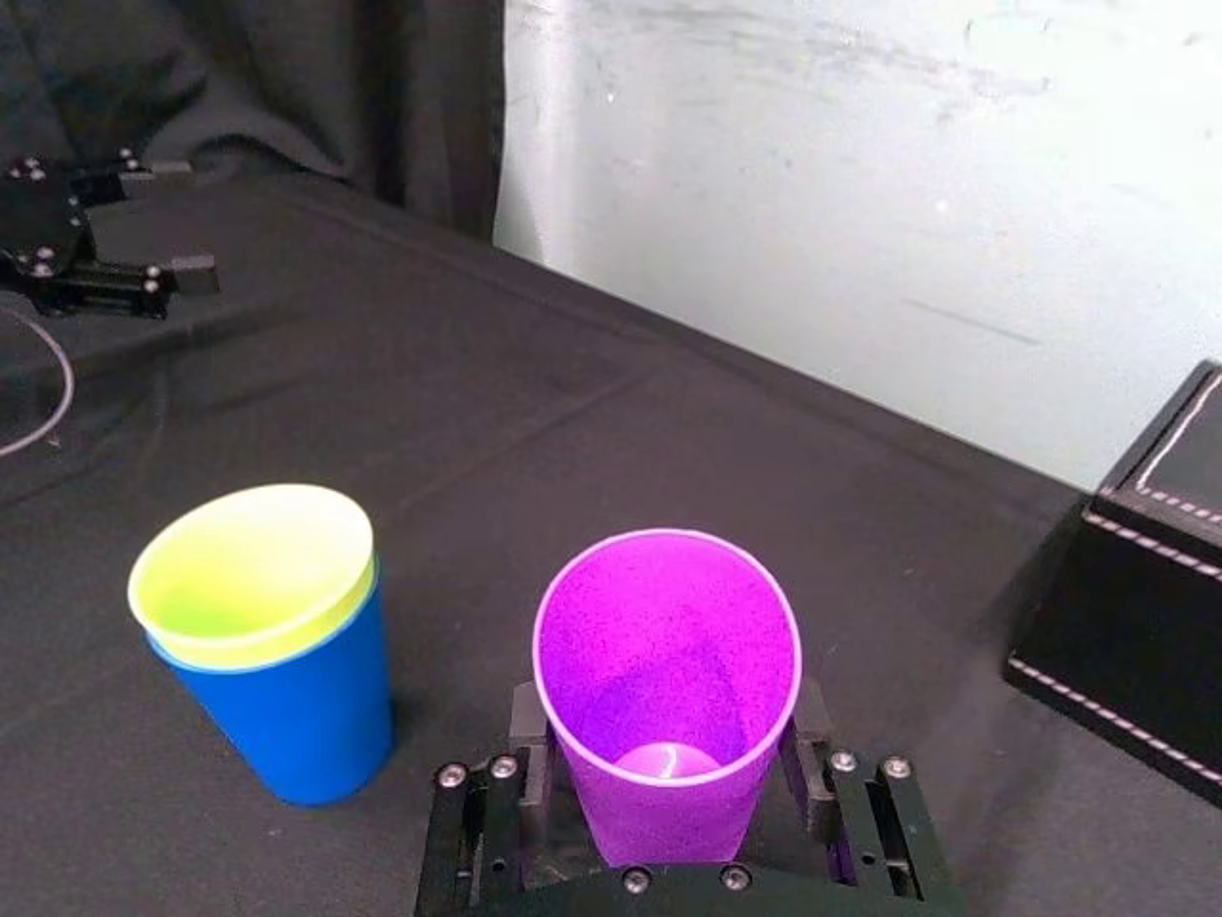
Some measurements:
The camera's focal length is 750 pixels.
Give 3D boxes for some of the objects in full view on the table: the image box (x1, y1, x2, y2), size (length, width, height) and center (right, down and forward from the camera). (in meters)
1. blue plastic cup: [128, 485, 393, 806], [0.061, 0.061, 0.094], [-0.100, 0.067, 0.239] m

